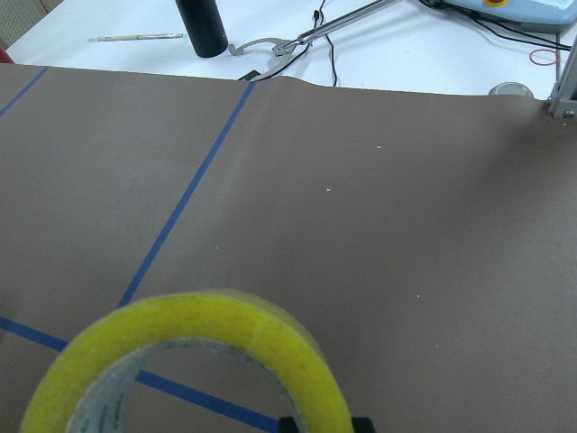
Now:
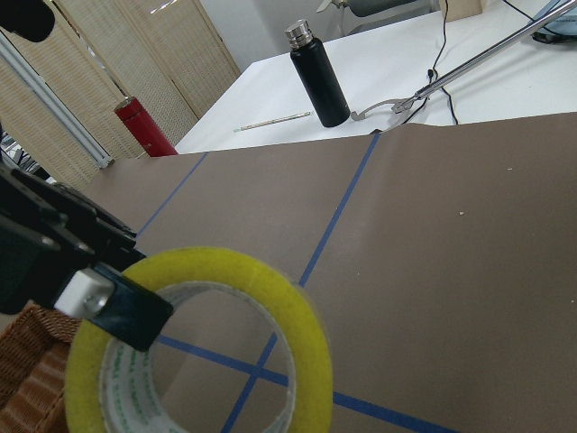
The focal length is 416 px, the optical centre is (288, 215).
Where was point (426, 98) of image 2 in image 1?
[309, 44]
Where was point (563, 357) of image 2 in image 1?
[401, 352]
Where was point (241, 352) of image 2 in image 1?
[73, 333]
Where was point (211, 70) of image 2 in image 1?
out of view
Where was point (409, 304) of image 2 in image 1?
[266, 287]
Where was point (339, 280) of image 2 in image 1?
[195, 254]
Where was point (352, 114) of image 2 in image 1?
[229, 46]
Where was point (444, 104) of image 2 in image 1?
[326, 54]
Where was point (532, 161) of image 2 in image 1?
[400, 142]
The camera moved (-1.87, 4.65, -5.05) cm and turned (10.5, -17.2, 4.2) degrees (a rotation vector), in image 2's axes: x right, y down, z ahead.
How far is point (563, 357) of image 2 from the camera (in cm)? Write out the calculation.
Match in image 1: (401, 352)
Lens distortion: small
With the camera's turn undone = (401, 352) rotated by (-10.5, 17.2, -4.2) degrees = (587, 457)
Shift in y = 457 - 357 = 100 px
Pixels from centre = 457 - 215 = 242 px
Depth = (focal length * move down - pixels from centre * move ahead) / shift = (416 * 4.65 - 242 * (-5.05)) / 100 = (1934.4 - (-1222.1)) / 100 = 3156.5 / 100 = 31.6 cm
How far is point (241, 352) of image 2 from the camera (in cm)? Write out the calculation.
Match in image 1: (73, 333)
Lens distortion: small
With the camera's turn undone = (73, 333) rotated by (-10.5, 17.2, -4.2) degrees = (216, 415)
Shift in y = 415 - 352 = 63 px
Pixels from centre = 415 - 215 = 200 px
Depth = (focal length * move down - pixels from centre * move ahead) / shift = (416 * 4.65 - 200 * (-5.05)) / 63 = (1934.4 - (-1010)) / 63 = 2944.4 / 63 = 46.7 cm
